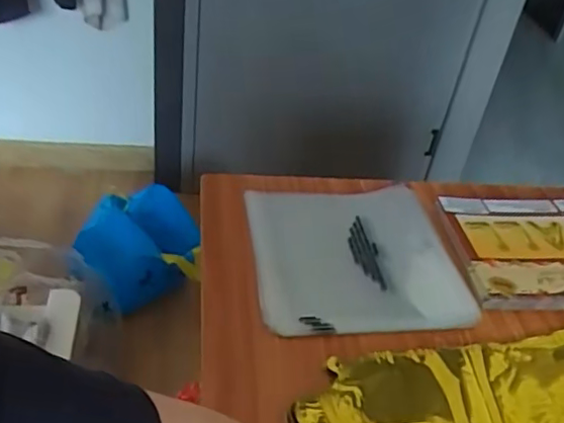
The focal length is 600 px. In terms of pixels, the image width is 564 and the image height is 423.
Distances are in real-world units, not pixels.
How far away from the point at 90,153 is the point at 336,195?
51.89 inches

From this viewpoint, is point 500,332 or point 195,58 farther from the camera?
point 195,58

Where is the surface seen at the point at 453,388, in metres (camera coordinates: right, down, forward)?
(0.148, 0.152, 0.518)

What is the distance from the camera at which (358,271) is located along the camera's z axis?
2.039 ft

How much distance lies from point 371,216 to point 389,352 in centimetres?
18.6

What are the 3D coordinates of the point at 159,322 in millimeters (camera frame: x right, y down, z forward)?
(-286, 258, 1402)

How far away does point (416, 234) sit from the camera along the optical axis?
2.260ft

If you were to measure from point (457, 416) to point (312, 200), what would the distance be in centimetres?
29.1

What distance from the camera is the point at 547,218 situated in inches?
27.78

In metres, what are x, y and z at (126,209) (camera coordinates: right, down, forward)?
(-0.363, -0.004, 1.405)

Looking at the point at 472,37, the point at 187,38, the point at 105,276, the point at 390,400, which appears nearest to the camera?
the point at 390,400

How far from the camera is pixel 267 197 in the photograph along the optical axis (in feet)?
2.307

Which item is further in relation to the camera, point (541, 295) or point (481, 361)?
point (541, 295)

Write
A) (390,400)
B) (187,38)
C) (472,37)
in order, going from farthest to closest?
(187,38) → (472,37) → (390,400)

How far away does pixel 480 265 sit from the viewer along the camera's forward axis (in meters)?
0.622

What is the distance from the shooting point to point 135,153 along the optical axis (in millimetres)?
1873

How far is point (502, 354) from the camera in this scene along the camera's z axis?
55.8 cm

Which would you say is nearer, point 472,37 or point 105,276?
point 105,276

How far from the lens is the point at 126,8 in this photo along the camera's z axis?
158.4cm

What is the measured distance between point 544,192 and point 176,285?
0.873 m

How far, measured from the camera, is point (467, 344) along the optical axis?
0.560 meters

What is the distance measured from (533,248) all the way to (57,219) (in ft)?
4.745

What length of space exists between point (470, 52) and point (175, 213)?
34.51 inches
